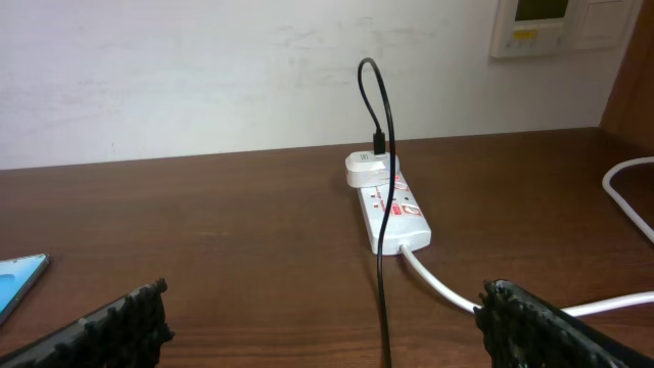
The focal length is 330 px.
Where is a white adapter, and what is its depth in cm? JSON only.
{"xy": [369, 165], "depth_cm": 42.3}
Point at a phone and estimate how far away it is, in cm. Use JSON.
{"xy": [21, 270], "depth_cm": 35.7}
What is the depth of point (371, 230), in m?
0.362
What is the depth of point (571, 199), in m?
0.426
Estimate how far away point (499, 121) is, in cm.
61.5
